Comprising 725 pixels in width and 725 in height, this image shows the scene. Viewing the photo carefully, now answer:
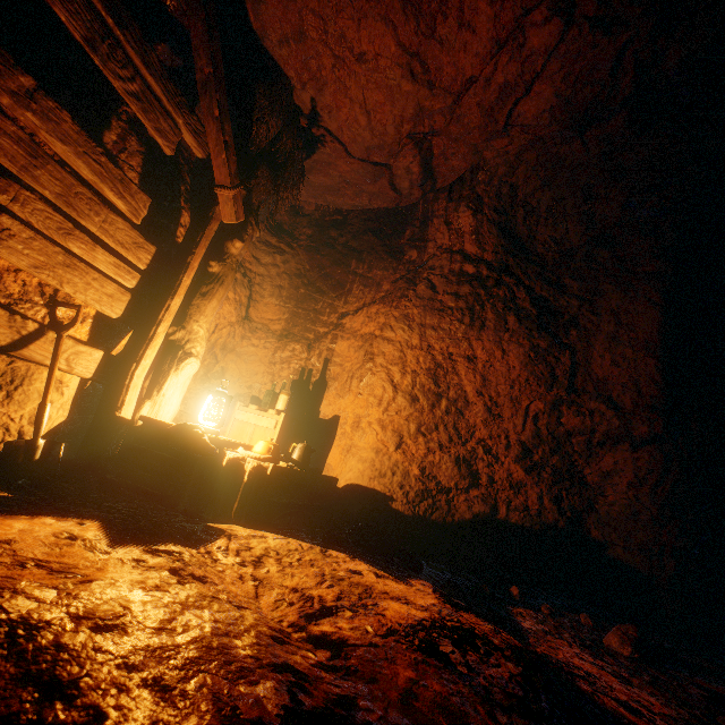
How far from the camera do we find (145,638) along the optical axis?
96 cm

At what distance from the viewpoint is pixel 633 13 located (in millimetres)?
2754

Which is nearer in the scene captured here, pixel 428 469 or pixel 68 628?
pixel 68 628

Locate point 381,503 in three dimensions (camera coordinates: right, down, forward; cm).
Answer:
(20, 149, 383)

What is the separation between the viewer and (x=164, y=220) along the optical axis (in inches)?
138

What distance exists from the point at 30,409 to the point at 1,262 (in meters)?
1.05

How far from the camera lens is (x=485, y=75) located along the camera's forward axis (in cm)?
344

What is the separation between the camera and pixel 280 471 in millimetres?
2902

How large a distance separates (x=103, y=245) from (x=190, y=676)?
327cm

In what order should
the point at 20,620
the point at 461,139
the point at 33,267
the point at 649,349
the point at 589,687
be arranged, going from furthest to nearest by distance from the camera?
the point at 461,139
the point at 649,349
the point at 33,267
the point at 589,687
the point at 20,620

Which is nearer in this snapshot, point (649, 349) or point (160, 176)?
point (160, 176)

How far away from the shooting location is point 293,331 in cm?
532

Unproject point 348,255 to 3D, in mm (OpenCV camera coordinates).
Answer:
(-221, -1669, 5652)

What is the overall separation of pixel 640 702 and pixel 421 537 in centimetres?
201

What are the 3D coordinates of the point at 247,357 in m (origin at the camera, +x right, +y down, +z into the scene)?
(-1.66, -0.07, 5.22)

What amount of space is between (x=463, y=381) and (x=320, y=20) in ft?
13.1

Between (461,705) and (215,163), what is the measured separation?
408 cm

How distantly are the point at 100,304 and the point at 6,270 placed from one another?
567 millimetres

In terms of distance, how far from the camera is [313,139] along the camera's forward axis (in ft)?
15.6

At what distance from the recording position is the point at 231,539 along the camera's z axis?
2201mm

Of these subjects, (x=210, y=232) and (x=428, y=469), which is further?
(x=428, y=469)

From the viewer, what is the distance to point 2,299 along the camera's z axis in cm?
253

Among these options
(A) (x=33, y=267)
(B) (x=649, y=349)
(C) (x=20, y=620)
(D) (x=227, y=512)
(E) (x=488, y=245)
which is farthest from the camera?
(E) (x=488, y=245)
